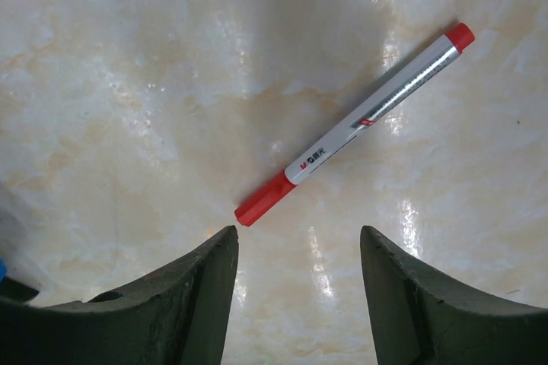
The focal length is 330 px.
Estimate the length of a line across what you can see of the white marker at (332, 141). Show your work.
Real span ~ 14.3 cm
Edges: (236, 219), (469, 30)
Apparent span = sqrt((469 - 236)**2 + (219 - 30)**2) = 300 px
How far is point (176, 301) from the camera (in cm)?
7.3
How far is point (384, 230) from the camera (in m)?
0.198
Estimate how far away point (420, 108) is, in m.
0.154
